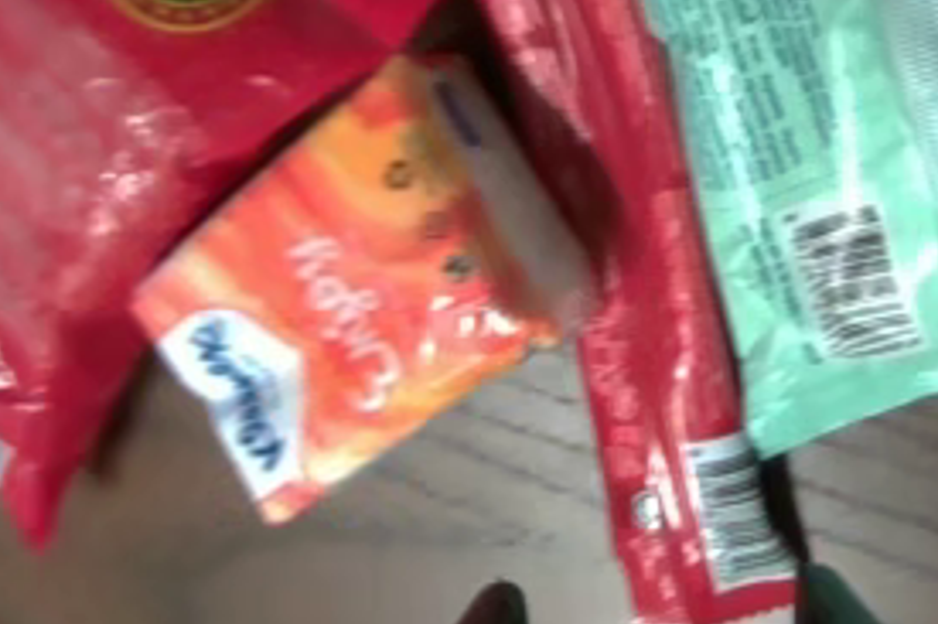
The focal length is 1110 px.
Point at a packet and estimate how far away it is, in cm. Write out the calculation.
Position in the image: (376, 281)
Edge pixels: (277, 161), (442, 408)
Span in the image = √((442 - 277)² + (408 - 161)²) = 297 px
Real span ≈ 4.8 cm
Distance from the camera = focal length · real span / span in the image = 1110 · 4.8 / 297 = 17.9 cm
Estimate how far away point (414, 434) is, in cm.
21.7
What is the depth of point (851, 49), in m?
0.155
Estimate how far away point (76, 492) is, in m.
0.244
